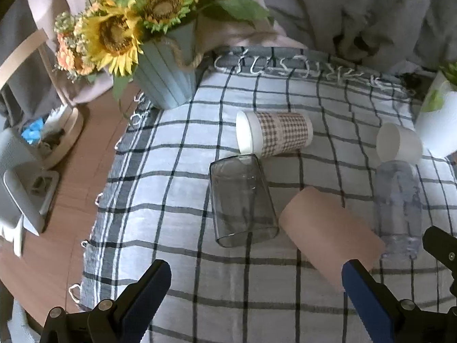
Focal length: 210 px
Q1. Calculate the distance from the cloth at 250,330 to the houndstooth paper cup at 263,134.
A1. Around 22.9 cm.

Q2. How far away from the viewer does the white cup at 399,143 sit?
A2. Around 24.1 cm.

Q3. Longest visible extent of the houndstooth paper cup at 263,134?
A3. Around 10.6 cm.

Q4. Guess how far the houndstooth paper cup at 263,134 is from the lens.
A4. Around 24.0 cm.

